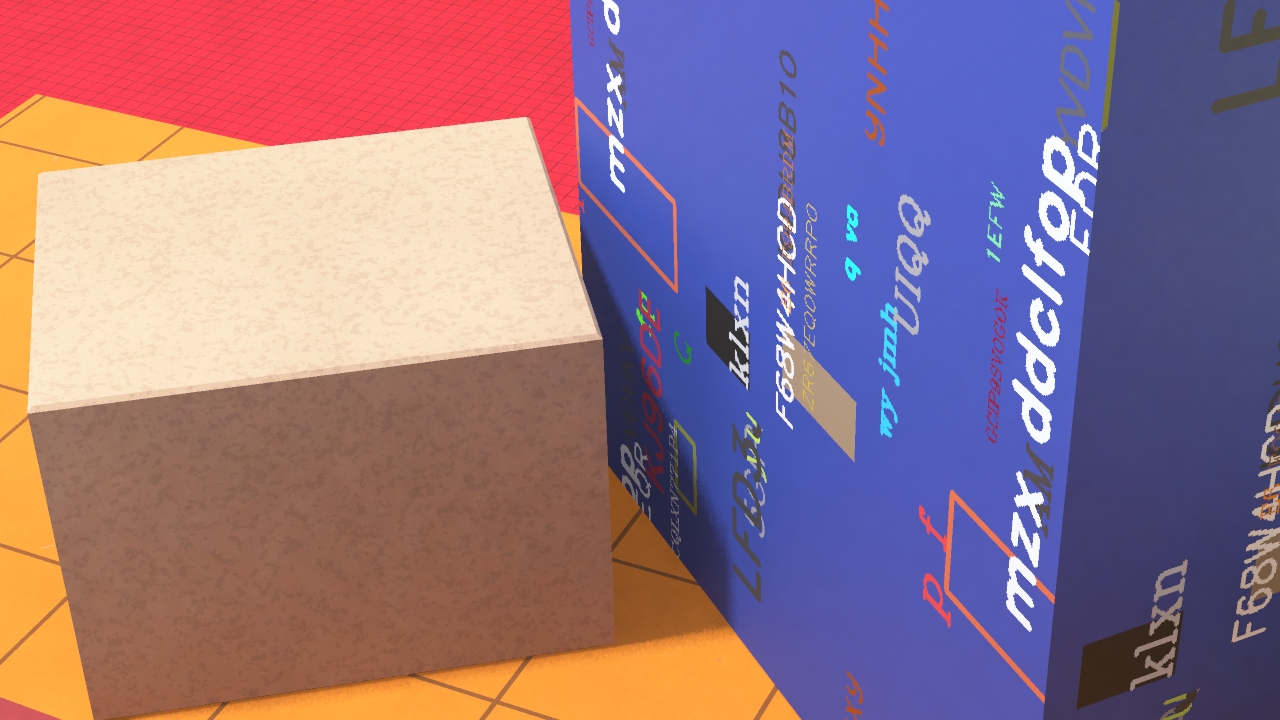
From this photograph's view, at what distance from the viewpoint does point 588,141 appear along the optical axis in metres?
0.421

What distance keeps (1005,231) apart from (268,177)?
178mm

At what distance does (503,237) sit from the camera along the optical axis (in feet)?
1.324

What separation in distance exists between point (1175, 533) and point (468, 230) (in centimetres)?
15.0

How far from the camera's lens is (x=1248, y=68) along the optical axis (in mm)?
267

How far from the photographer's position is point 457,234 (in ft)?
1.328

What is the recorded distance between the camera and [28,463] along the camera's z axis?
0.466 metres

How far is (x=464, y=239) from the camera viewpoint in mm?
403

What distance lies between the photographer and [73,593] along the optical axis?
385mm

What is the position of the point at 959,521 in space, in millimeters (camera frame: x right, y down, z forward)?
(45, 23, 321)

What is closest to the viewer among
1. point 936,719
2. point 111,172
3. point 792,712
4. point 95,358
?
point 936,719

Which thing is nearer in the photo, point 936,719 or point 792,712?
point 936,719

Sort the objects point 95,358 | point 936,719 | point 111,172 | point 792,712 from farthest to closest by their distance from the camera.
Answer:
point 111,172 > point 792,712 > point 95,358 > point 936,719

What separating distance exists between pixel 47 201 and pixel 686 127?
0.124 m

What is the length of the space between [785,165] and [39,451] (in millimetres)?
129

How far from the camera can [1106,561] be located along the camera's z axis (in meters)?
0.302

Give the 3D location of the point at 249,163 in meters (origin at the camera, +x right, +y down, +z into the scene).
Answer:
(-0.073, -0.037, 0.428)

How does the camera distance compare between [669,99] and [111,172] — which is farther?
[111,172]

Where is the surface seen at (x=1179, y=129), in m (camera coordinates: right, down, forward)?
(0.063, -0.027, 0.267)

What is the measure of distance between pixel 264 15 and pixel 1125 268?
7.276 feet

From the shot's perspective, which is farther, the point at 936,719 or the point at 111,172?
the point at 111,172

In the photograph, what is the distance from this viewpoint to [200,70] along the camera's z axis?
2.315 metres

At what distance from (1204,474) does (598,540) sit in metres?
0.130
